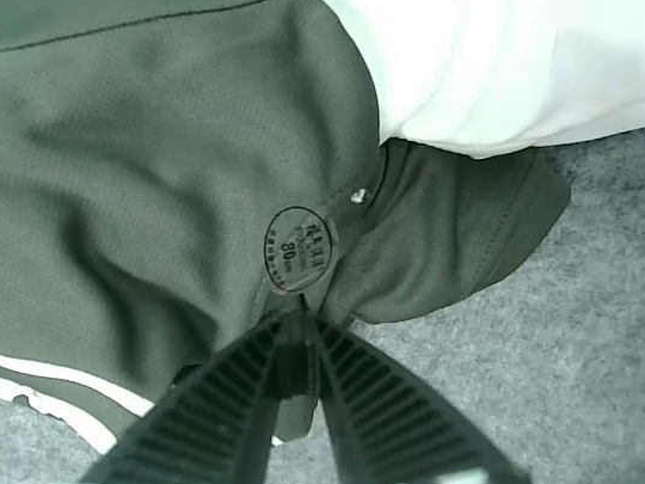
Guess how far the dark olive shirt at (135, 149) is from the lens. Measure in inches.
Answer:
~5.8 in
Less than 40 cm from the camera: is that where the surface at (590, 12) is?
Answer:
Yep
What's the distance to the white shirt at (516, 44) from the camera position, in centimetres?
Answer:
~17.0 cm
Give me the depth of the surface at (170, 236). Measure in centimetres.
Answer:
~15.5 cm
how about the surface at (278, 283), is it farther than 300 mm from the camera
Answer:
Nope
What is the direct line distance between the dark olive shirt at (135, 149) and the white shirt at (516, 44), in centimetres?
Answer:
~12.1 cm
